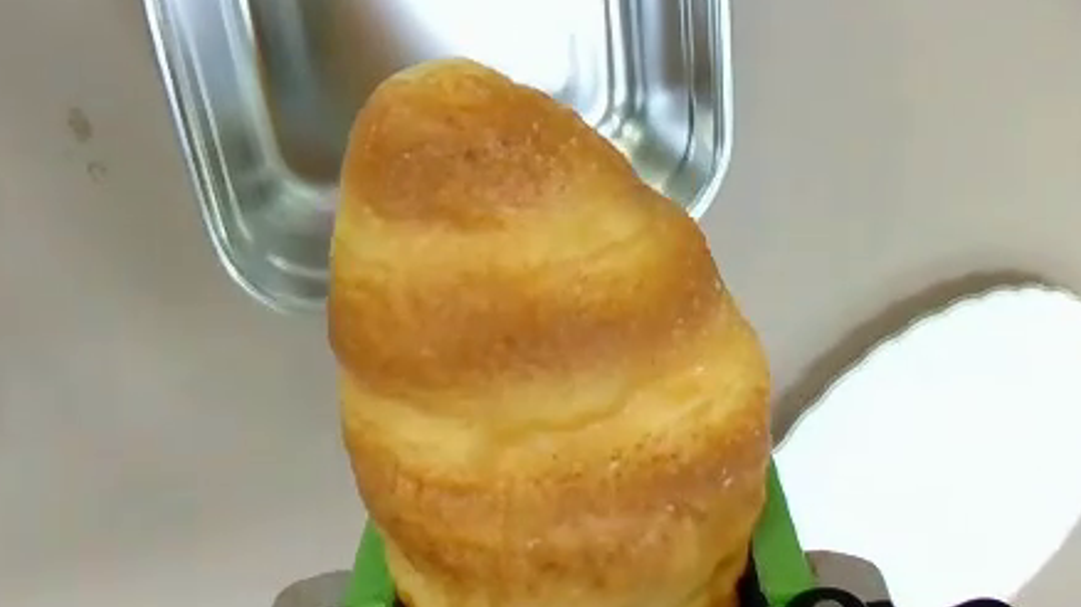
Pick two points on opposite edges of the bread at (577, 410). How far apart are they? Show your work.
Physical span ≈ 5.3 cm
Opposite edges: (342, 426), (768, 398)
Span in the image = √((768 − 342)² + (426 − 398)²) = 427 px
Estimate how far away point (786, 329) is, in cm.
31.6
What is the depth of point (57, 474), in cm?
27.9
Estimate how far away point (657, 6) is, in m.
0.229
